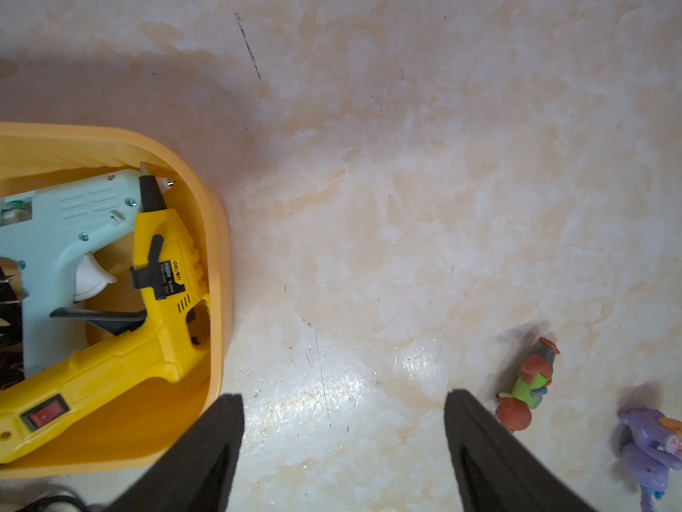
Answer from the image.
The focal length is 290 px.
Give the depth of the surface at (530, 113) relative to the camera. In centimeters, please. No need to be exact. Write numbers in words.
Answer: Twenty-three centimetres
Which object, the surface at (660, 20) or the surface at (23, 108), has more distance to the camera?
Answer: The surface at (660, 20)
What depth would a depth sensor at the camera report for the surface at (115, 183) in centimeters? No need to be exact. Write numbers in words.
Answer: Eighteen centimetres
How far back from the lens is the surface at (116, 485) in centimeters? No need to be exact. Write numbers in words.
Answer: Twenty-three centimetres
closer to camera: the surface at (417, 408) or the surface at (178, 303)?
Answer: The surface at (178, 303)
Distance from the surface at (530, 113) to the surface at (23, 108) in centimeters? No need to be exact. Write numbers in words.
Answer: Thirty-seven centimetres
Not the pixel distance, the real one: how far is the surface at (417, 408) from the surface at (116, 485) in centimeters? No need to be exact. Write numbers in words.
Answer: Twenty-five centimetres
